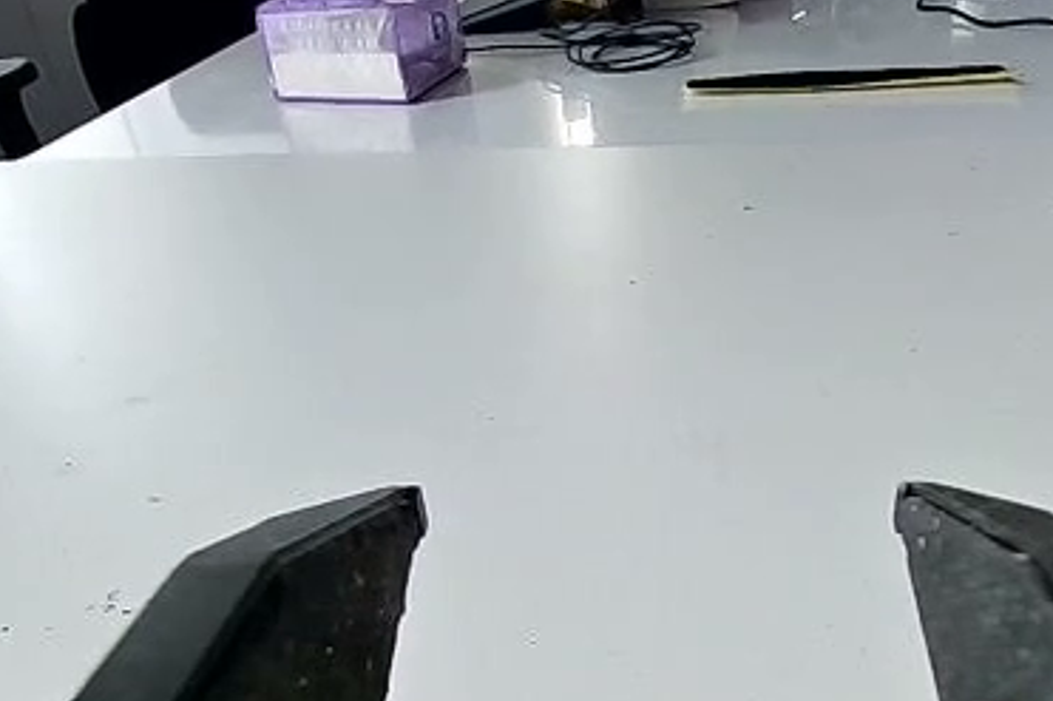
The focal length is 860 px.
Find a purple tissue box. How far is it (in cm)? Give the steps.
Pixel: (359, 32)
Edges: (270, 66), (460, 18)
Size in pixels = √((460 − 270)² + (66 − 18)²) = 196 px
Actual size ≈ 14.6 cm
Depth = focal length × actual size / size in pixels = 860 × 14.6 / 196 = 64.1 cm
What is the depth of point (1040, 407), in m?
0.297
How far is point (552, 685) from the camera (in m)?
0.200
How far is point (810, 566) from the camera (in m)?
0.233
